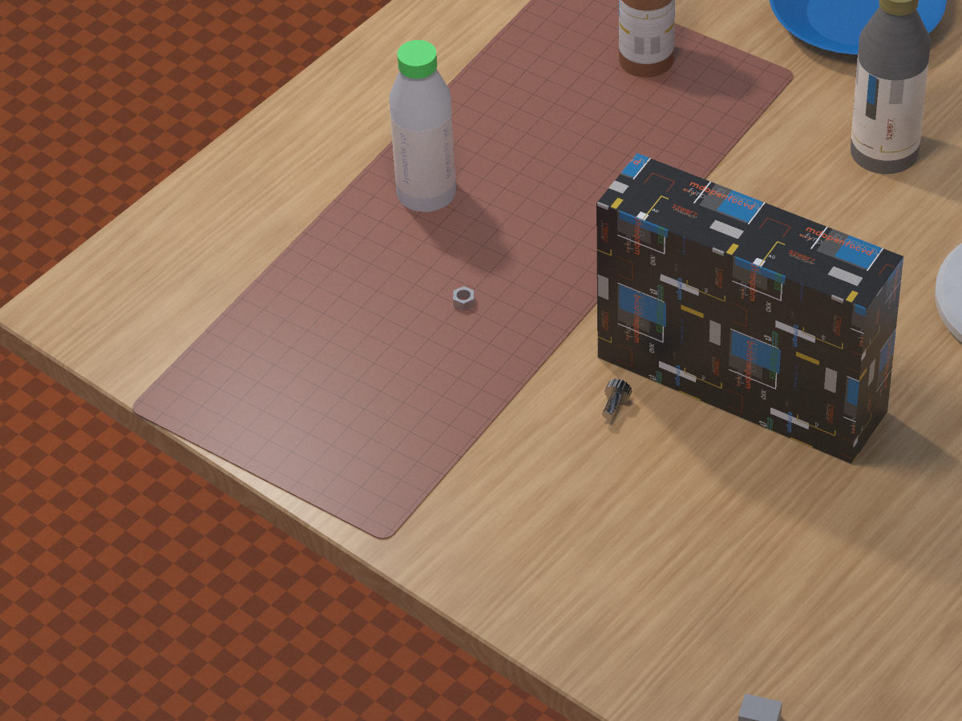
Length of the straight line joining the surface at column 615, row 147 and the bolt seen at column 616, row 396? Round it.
The direct distance between the surface at column 615, row 147 and the bolt seen at column 616, row 396 works out to 0.3m.

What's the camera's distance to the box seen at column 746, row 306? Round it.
Along the camera's viewing axis, the box seen at column 746, row 306 is 2.1m out.

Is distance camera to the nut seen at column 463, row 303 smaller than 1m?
nope

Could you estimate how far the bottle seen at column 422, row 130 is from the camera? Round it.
The bottle seen at column 422, row 130 lies at roughly 2.3m from the camera.

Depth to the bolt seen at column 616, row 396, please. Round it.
Measured from the camera, the bolt seen at column 616, row 396 is 2.2m away.

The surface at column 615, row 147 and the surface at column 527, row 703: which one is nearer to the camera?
From the camera's viewpoint, the closer of the surface at column 615, row 147 and the surface at column 527, row 703 is the surface at column 615, row 147.

